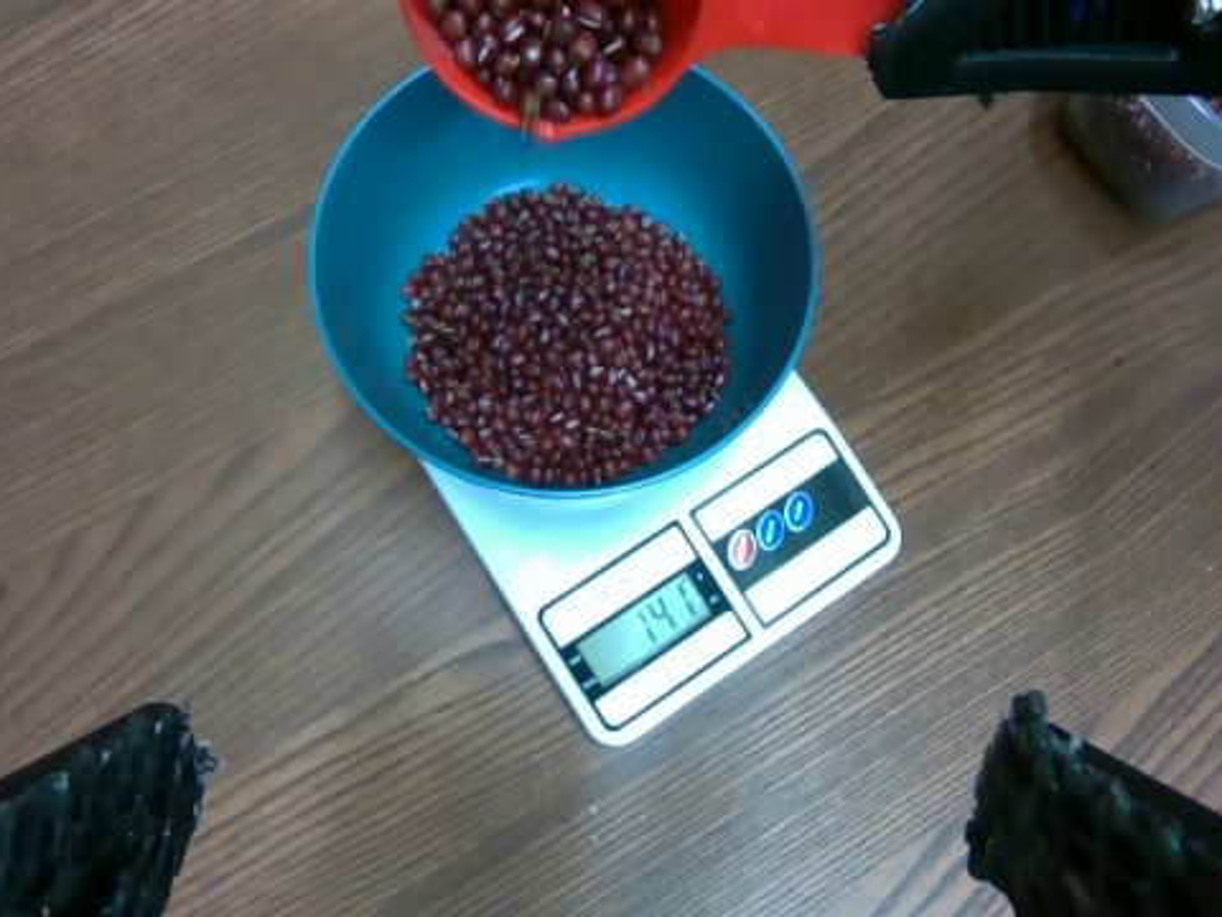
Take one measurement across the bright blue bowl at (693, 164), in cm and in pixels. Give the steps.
Actual size ≈ 16.6 cm
Opposite edges: (311, 284), (818, 284)
Size in pixels = 818 − 311 = 507 px
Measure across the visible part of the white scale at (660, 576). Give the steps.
Actual size ≈ 15.2 cm
Opposite edges: (515, 614), (827, 416)
Size in pixels = √((827 − 515)² + (614 − 416)²) = 370 px
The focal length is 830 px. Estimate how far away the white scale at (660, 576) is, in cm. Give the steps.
Distance = focal length × actual size ÷ size in pixels = 830 × 15.2 ÷ 370 = 34.1 cm
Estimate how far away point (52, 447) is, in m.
0.351
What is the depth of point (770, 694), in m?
0.339
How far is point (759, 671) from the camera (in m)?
0.341
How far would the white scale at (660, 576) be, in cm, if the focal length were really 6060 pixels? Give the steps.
Distance = focal length × actual size ÷ size in pixels = 6060 × 15.2 ÷ 370 = 249.0 cm
